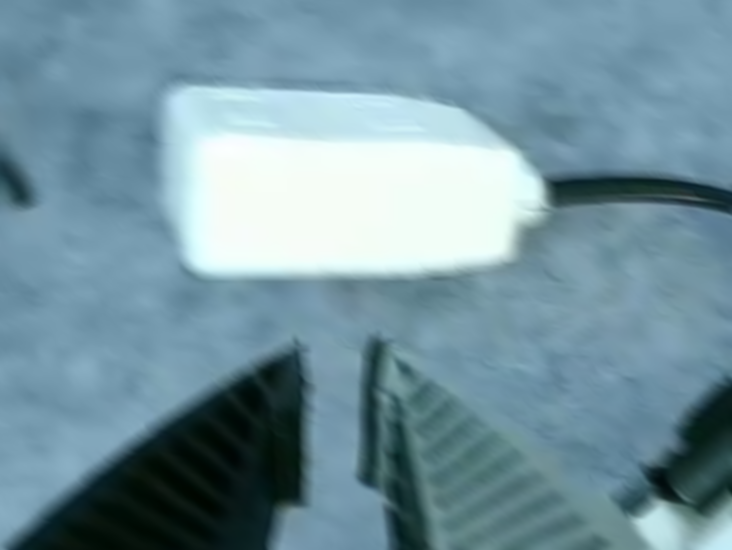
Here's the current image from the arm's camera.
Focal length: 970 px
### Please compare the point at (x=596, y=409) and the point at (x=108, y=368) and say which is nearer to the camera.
point at (x=108, y=368)

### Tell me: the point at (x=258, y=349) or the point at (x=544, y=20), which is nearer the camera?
point at (x=544, y=20)

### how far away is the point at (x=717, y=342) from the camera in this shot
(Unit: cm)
21.0

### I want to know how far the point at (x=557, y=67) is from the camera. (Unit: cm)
15.9

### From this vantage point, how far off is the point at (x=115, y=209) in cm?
15.5

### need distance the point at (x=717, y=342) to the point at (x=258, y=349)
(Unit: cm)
10.0

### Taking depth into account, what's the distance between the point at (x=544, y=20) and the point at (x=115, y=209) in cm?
7.5

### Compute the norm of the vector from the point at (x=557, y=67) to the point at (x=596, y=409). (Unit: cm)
8.5

